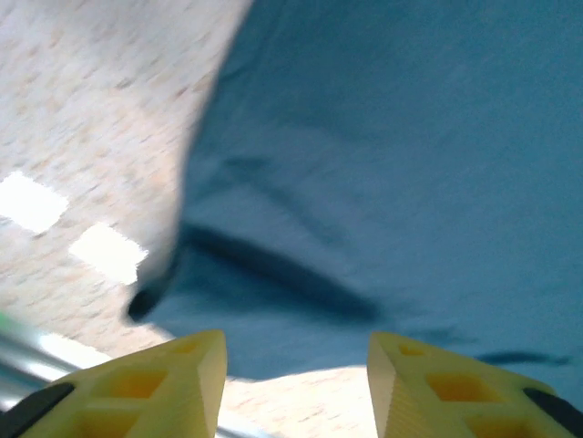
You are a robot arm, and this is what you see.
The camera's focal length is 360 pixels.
> Find the distance between the surface at <130, 141> and the camera. I need it in centimetres. Digits only.
17.7
> Say which is more distant from the camera: the surface at <170, 88> or the surface at <479, 92>.
surface at <479, 92>
> What is the distance between the camera and the surface at <379, 91> (centimetres)? Digits only.
20.6
> What's the distance between the surface at <130, 141> and the surface at <379, 91> (centimetres)? Digits only.
14.0
> quick check: the surface at <295, 210> or the surface at <118, 121> closer to cam?
surface at <118, 121>
> What's the depth of the surface at <68, 193> in this frame (centimetres)? Digits only.
17.6
> Can you estimate how far the surface at <118, 121> is from the surface at <170, 88> (centimetres)? Digits only.
3.0
> Report the point-to-point distance between the surface at <68, 193> and the surface at <479, 92>. I need it in centimetres. Digits only.
24.8
